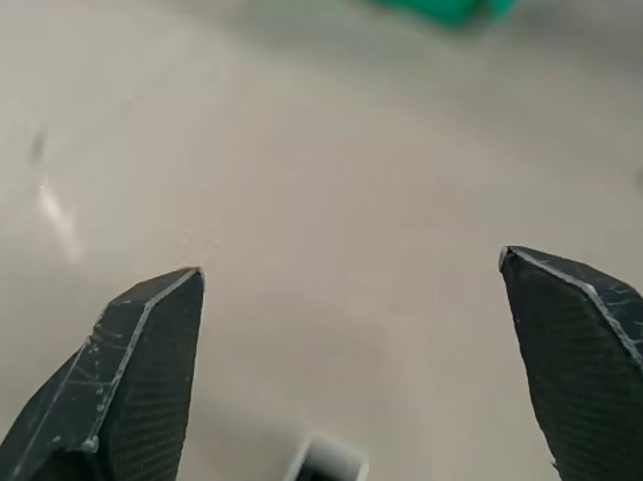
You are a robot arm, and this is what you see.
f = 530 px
Range to point (563, 388)? Reply in plain English. -> 8.0 centimetres.
What's the distance to point (94, 143) from the camera position? Reply in plain English. -> I'd say 20.8 centimetres.
Which of point (189, 297) and point (47, 398) is at the front, depth-wise? Reply in plain English. -> The nearer one is point (47, 398).
Please determine whether point (338, 448) is closer to the camera than point (129, 428). -> no
How far does the camera sit from point (147, 309)? Reply in plain English. -> Around 7.3 centimetres.
What's the 3D distance point (147, 309) to point (563, 388)? Reply in plain English. -> Around 6.3 centimetres, point to point.
